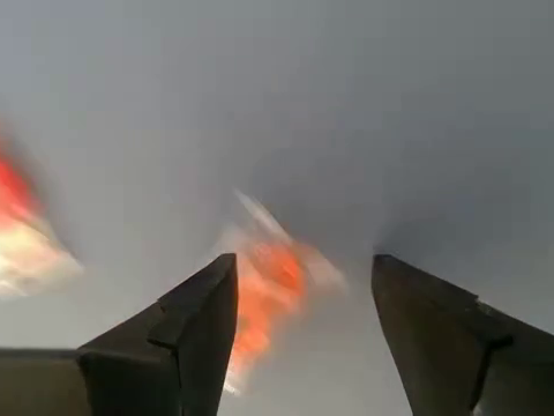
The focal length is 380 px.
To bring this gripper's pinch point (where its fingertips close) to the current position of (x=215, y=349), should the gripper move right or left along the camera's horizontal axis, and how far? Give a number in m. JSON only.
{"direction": "left", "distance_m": 0.022}

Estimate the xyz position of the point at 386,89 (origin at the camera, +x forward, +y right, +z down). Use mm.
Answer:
(88, 25, -28)

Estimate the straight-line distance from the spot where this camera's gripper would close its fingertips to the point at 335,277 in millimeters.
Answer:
8

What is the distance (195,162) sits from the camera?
10.7 cm

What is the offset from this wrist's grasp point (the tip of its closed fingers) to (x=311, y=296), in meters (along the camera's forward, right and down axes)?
(0.005, 0.001, 0.007)

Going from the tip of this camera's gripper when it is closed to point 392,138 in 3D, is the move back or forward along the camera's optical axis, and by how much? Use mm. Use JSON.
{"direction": "back", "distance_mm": 18}

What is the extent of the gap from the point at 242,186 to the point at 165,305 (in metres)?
0.044

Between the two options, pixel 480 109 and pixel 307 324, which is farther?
pixel 307 324

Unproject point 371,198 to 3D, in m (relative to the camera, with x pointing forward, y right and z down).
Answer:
(0.098, 0.025, -0.003)

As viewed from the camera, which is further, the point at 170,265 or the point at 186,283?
the point at 170,265

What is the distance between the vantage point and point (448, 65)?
83 millimetres

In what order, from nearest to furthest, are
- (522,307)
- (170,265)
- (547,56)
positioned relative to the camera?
(547,56) < (522,307) < (170,265)

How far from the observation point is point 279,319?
120 millimetres

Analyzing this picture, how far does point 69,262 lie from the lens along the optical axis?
13.4cm

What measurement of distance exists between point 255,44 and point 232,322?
0.226 feet

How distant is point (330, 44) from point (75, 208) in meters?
0.096

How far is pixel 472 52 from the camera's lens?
0.081 meters

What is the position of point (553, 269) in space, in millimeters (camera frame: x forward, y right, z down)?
(93, 69, 16)

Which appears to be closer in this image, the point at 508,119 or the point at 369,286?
the point at 508,119

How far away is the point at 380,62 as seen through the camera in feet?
0.282

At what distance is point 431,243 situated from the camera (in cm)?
9.9

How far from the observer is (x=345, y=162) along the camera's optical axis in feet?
0.316

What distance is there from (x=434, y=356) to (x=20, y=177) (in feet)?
0.442

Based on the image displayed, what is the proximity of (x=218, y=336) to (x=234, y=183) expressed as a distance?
1.71 inches

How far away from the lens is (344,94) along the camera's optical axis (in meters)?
0.090

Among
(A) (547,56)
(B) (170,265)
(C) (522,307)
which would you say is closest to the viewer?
(A) (547,56)

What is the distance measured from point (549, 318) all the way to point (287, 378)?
8.1 centimetres
